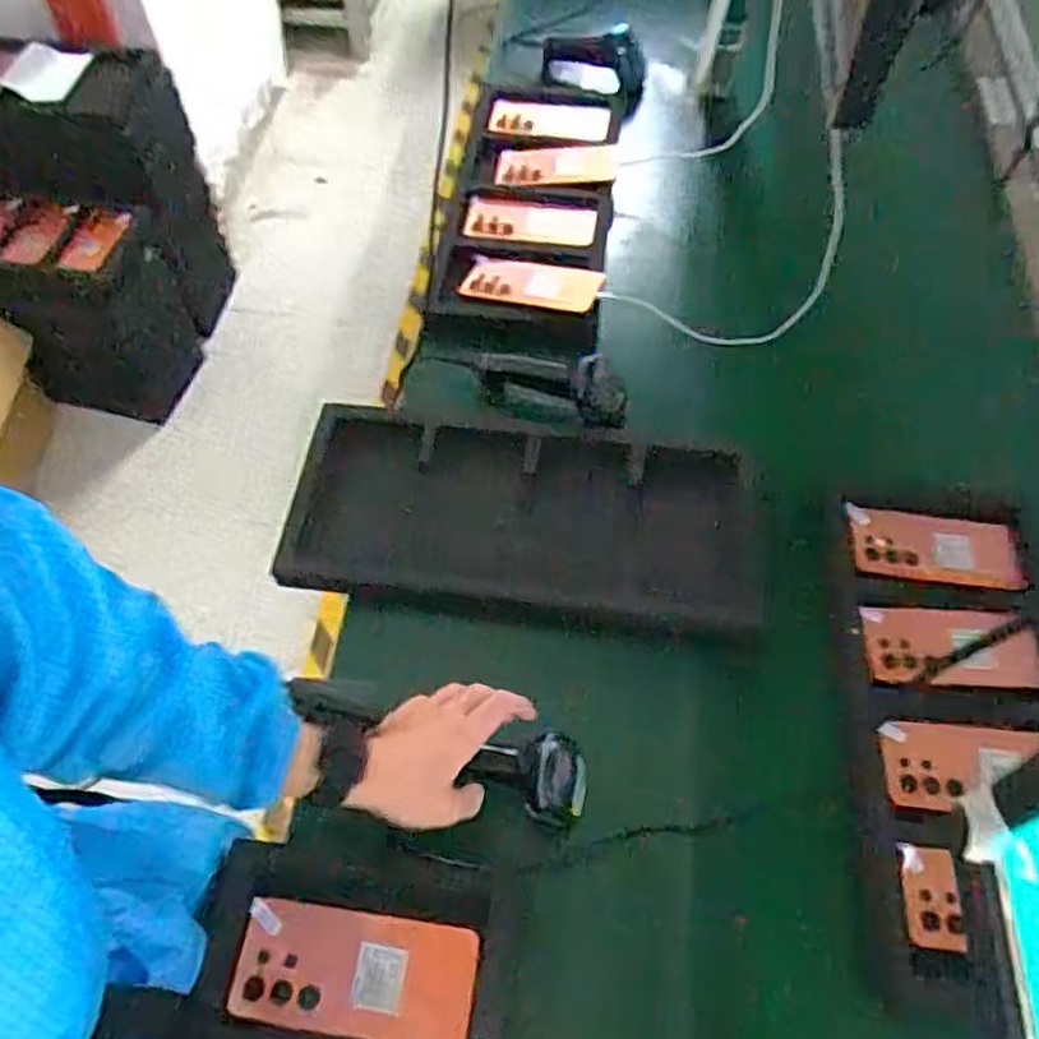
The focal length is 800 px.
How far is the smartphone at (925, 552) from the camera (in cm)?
84.9
